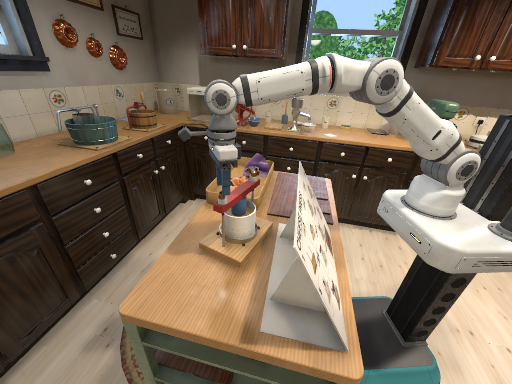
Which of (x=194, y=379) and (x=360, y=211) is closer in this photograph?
(x=194, y=379)

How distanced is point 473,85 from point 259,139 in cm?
201.4

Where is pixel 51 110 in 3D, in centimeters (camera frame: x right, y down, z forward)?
(-145.7, -58.0, 157.7)

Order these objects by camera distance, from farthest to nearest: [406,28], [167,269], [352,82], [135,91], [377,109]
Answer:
[135,91] → [406,28] → [167,269] → [377,109] → [352,82]

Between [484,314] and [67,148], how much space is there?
297.7cm

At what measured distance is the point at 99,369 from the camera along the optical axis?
1147 millimetres

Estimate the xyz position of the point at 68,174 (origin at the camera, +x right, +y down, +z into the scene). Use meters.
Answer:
(-1.004, -0.094, 1.185)

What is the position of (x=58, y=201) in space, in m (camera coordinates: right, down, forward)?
(-1.031, 0.050, 1.156)

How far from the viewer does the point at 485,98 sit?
204.8cm

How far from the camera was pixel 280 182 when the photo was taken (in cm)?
116.7

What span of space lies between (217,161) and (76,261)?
134.2 centimetres

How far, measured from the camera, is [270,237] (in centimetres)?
79.2

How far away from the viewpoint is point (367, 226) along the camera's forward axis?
2357 mm

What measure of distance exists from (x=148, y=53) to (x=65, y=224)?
2074mm

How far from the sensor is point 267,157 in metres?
2.164

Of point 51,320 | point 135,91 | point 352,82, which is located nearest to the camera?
point 352,82

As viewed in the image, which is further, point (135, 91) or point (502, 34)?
point (135, 91)

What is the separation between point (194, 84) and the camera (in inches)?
101.17

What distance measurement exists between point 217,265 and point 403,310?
39.32 inches

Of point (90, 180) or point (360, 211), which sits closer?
point (90, 180)

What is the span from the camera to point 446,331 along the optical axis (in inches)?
55.98

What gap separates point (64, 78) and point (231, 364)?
214.2cm

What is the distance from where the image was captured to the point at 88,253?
54.38 inches
